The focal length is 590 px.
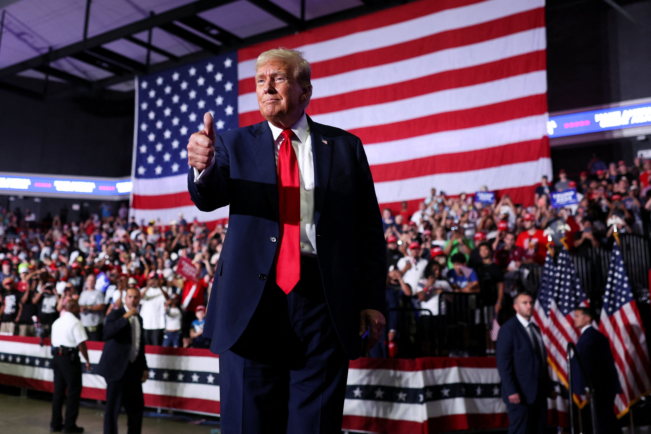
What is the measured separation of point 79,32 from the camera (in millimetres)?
19312

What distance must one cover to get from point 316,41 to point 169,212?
689 cm

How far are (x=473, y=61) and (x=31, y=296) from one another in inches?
417

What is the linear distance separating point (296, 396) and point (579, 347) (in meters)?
5.73

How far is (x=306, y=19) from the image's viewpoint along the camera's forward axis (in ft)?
55.4

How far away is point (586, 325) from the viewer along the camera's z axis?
6.92 m

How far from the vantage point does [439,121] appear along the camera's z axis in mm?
13781

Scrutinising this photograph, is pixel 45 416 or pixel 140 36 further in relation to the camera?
pixel 140 36

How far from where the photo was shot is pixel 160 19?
17000 millimetres

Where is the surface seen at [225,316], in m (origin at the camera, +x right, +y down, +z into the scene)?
(-0.32, 0.32, 1.89)

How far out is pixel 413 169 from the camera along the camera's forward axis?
45.6ft

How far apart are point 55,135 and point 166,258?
53.6 feet

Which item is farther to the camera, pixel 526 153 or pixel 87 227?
pixel 87 227

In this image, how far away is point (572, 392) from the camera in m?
5.83

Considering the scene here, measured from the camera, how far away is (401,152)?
558 inches

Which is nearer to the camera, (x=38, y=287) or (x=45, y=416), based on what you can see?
(x=45, y=416)

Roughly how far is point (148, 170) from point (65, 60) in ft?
22.1

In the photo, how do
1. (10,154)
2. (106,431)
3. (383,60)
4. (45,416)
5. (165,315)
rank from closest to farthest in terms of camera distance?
1. (106,431)
2. (45,416)
3. (165,315)
4. (383,60)
5. (10,154)

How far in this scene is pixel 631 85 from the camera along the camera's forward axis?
1616 cm

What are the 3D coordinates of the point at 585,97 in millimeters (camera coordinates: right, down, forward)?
(7398, -3418, 16906)

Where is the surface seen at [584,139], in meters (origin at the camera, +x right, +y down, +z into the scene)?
(7.27, -2.18, 16.69)

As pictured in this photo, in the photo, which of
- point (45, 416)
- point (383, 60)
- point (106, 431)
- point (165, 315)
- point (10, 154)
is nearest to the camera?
point (106, 431)

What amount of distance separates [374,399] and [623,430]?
12.2 ft
